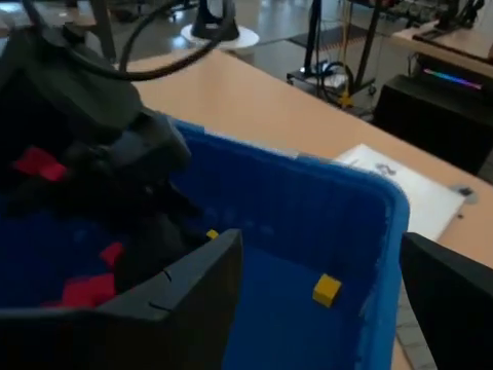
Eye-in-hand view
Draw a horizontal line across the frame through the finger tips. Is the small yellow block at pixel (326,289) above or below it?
below
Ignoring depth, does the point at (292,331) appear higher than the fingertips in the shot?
no
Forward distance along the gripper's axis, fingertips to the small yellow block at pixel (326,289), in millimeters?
300 mm
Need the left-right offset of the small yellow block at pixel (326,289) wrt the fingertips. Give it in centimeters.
4 cm right
